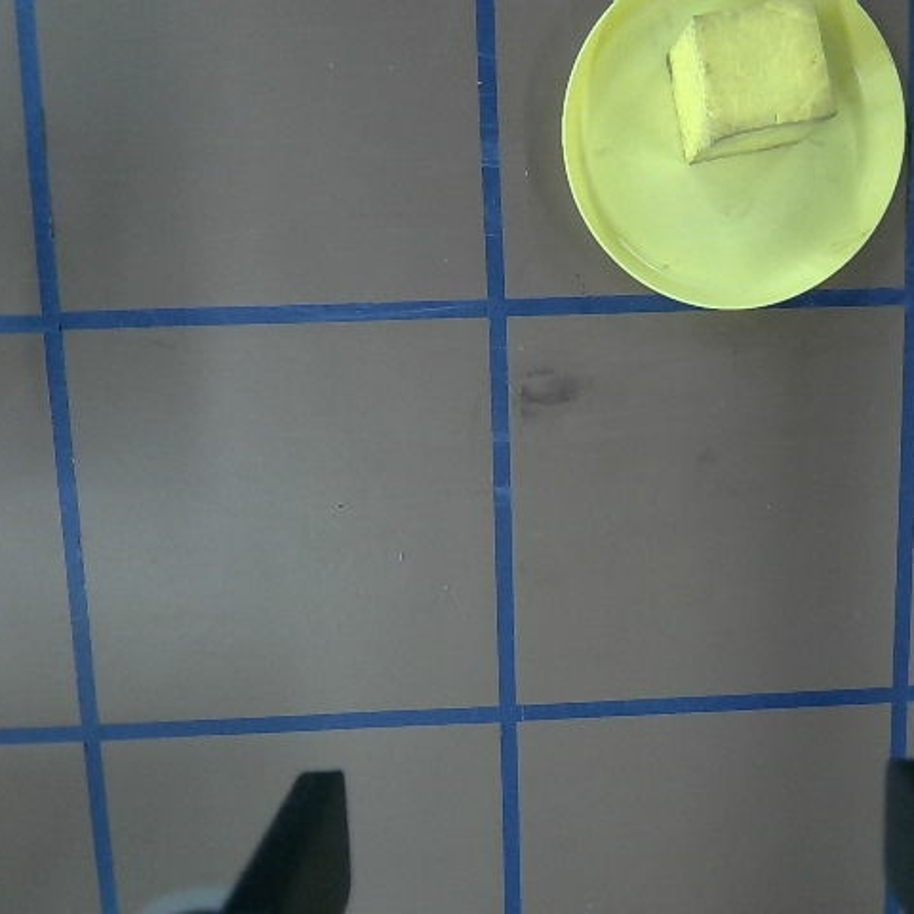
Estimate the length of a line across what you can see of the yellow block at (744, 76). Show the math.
Physical size ≈ 7.9 cm
Edge pixels: (672, 91), (826, 61)
Apparent size = √((826 - 672)² + (91 - 61)²) = 157 px
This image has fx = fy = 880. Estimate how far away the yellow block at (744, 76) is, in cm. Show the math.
Depth = focal length × physical size / apparent size = 880 × 7.9 / 157 = 44.3 cm
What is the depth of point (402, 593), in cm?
51.6
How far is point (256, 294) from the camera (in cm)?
48.8
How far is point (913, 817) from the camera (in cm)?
13.3
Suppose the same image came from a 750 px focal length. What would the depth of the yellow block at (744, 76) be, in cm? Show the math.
Depth = focal length × physical size / apparent size = 750 × 7.9 / 157 = 37.7 cm
